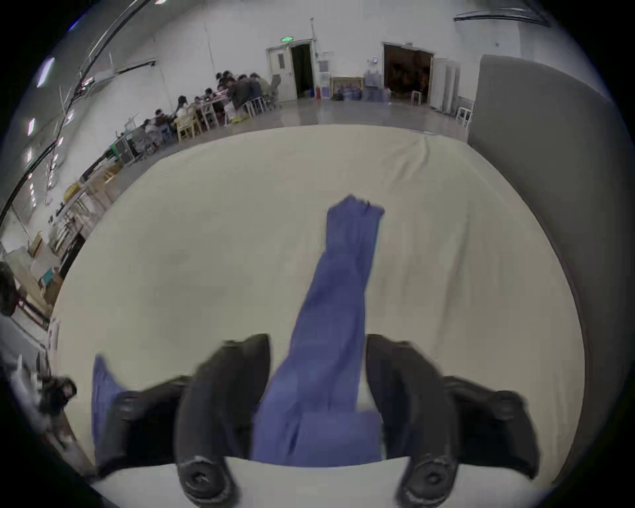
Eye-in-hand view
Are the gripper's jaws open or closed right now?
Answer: They look open.
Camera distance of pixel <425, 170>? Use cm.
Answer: ~44.3 centimetres
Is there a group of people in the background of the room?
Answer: Yes, a group of people is gathered near the far wall on the left.
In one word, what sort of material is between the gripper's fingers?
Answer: Fabric
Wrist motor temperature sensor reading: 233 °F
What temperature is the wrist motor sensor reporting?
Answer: The wrist motor temperature sensor is reporting 233 °F.
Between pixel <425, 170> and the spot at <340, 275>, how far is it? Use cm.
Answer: ~42.3 centimetres
